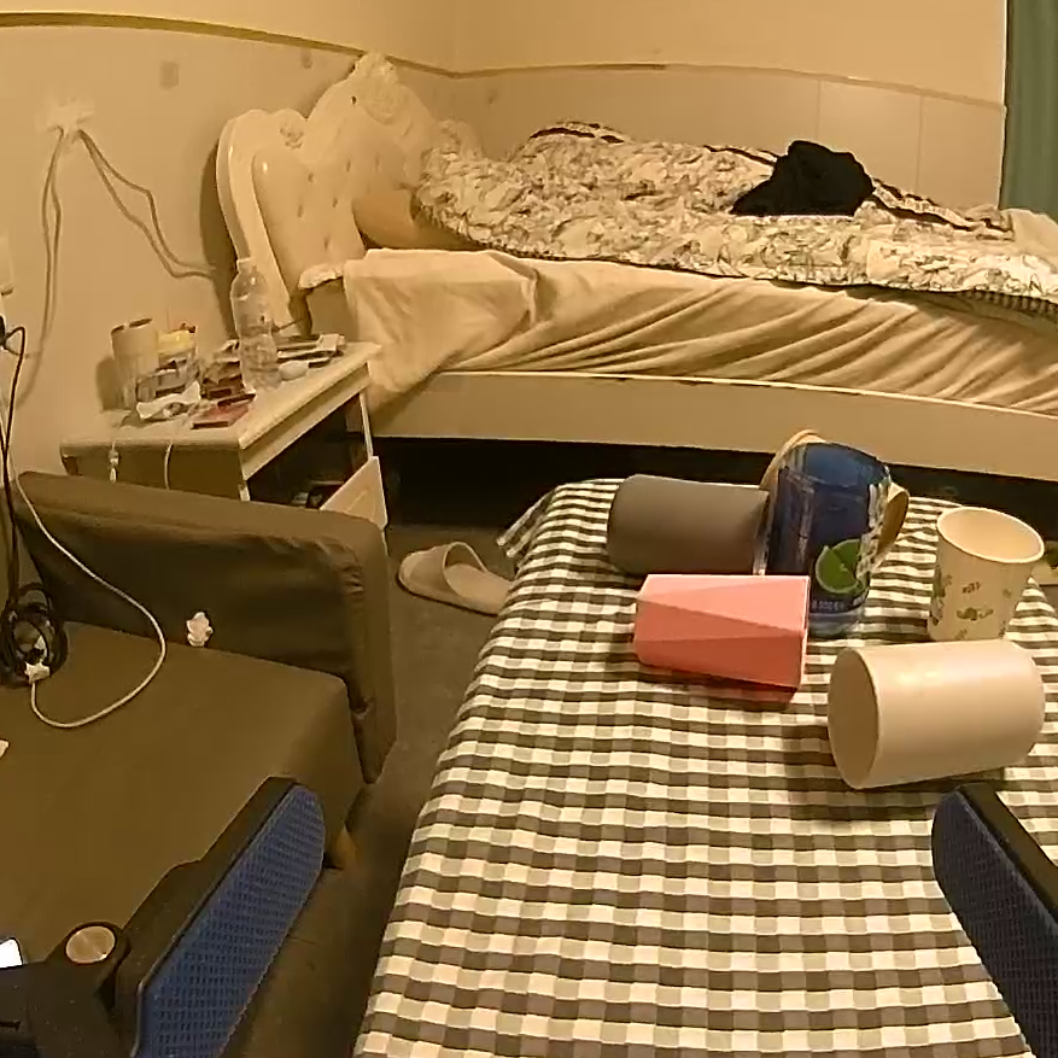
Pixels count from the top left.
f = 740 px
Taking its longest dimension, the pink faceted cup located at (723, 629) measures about 9.8 cm.
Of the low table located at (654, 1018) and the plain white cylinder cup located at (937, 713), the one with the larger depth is the plain white cylinder cup.
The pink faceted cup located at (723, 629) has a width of 6.0 cm.
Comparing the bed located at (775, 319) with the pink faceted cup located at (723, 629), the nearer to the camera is the pink faceted cup.
